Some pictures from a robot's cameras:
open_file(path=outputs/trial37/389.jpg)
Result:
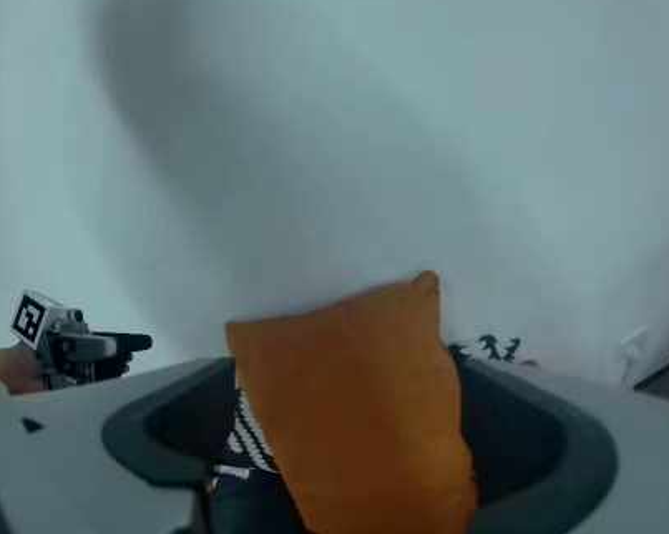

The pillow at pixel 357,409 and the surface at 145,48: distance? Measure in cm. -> 59.5cm
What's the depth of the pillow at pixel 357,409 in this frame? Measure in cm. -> 31.2cm
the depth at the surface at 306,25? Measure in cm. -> 20.7cm
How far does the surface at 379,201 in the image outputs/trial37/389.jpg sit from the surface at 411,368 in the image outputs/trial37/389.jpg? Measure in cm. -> 21.2cm
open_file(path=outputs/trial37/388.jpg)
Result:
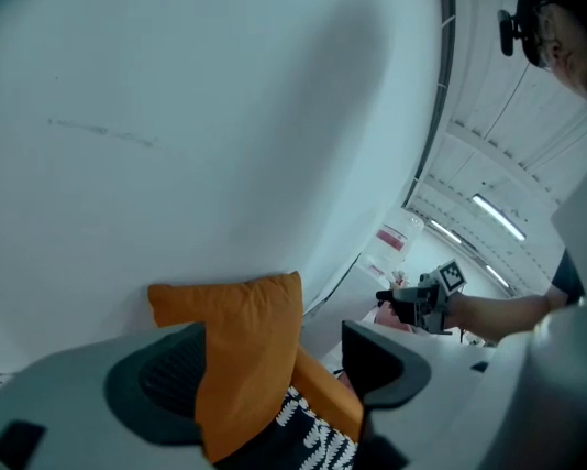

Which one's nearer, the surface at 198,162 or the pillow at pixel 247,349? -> The surface at 198,162
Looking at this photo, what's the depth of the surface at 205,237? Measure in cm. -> 21.2cm
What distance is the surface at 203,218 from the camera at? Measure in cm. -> 19.6cm
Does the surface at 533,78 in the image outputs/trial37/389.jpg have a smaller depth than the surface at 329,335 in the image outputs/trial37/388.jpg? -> Yes
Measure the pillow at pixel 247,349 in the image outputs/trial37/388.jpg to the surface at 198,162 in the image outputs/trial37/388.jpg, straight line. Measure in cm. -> 30.2cm
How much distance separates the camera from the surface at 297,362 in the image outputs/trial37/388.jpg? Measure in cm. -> 50.9cm
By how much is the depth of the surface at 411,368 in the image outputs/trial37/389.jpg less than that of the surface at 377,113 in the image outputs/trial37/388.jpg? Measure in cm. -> 11.8cm
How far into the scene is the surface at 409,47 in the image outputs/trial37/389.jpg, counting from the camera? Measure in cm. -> 20.3cm
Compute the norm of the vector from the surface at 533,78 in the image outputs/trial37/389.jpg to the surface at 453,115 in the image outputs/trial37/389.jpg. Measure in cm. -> 10.8cm
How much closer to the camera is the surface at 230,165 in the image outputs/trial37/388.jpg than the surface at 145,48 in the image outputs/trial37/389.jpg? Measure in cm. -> 4.8cm
